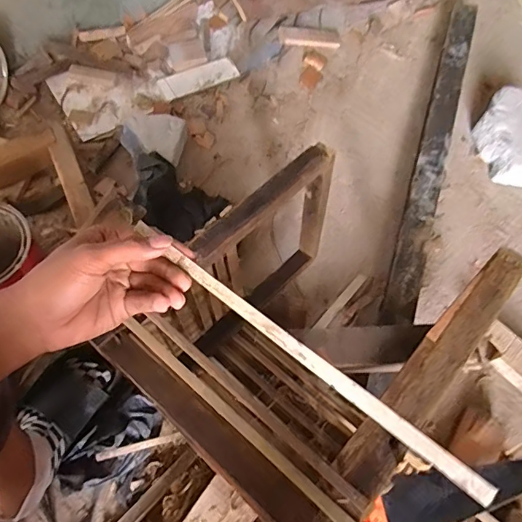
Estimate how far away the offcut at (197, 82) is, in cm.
101.6
